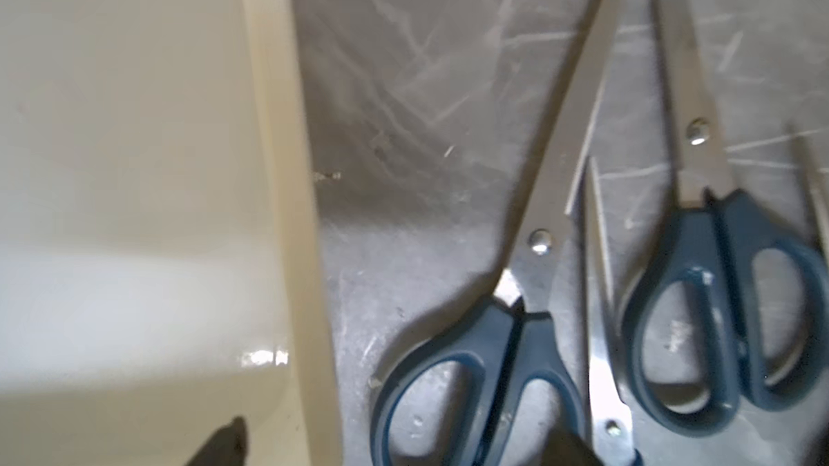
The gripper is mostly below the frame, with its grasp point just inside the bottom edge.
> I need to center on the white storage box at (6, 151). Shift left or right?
left
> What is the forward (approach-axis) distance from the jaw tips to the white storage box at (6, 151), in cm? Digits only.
5.6
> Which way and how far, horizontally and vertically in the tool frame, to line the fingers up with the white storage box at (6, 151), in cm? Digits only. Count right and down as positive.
[-10.4, -4.1]
